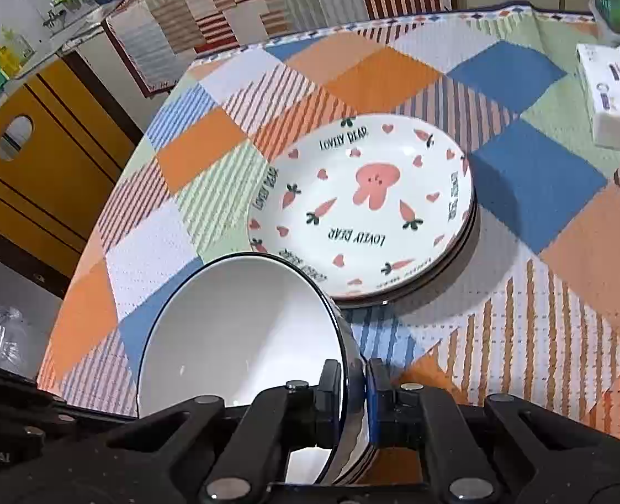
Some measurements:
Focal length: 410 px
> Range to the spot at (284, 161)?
40.3 centimetres
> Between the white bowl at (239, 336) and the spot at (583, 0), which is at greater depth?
The spot at (583, 0)
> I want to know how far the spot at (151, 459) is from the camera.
6.1 centimetres
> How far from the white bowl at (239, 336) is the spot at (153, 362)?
4.4 centimetres
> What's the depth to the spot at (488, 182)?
36.3 centimetres
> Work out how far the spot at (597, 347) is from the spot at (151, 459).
30.8 centimetres
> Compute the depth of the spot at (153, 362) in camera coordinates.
17.9 centimetres
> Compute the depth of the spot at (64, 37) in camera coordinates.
166.2 centimetres
